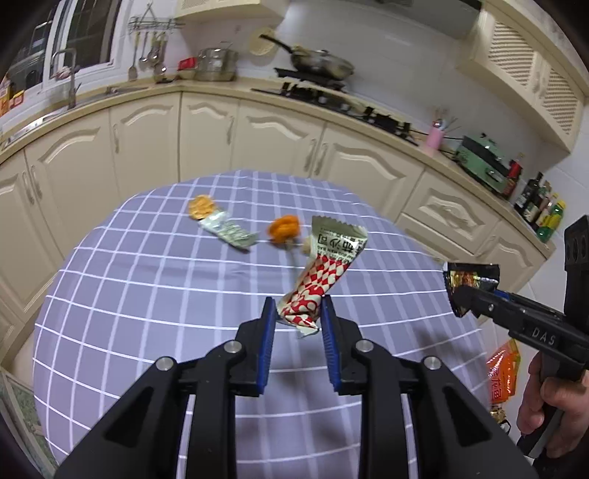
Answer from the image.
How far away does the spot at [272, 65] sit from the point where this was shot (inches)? 44.6 inches
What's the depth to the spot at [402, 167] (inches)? 28.9 inches
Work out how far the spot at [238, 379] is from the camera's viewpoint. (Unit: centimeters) 6.2 centimeters
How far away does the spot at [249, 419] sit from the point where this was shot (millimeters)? 131 millimeters
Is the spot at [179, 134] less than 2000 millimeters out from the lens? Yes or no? Yes
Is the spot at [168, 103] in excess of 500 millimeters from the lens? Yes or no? Yes
